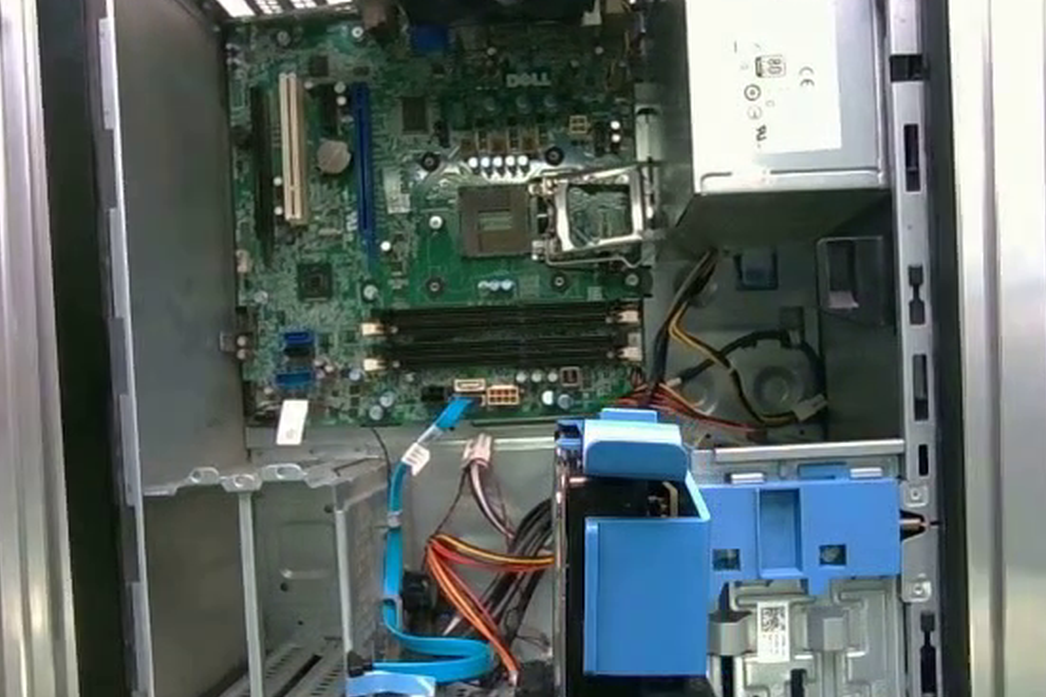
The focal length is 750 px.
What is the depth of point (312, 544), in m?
0.47
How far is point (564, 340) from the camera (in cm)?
44.5
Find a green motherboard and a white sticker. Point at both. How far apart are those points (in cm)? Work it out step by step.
Green motherboard: pixel (399, 291), depth ~ 44.9 cm
White sticker: pixel (769, 614), depth ~ 30.6 cm
Offset across the image ~ 24.0 cm
Depth offset = 44.9 - 30.6 = 14.3 cm
Total distance = sqrt(offset across the image**2 + depth offset**2) = sqrt(24.0**2 + 14.3**2) = 27.9 cm
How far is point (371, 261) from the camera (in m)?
0.45
